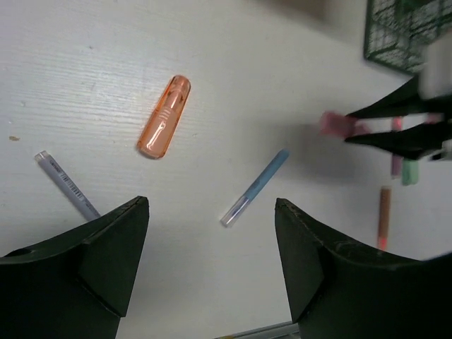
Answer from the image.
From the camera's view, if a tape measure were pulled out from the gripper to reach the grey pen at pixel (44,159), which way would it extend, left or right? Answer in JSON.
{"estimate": "left"}
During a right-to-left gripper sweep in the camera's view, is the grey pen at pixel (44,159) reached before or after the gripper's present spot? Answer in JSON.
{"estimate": "after"}
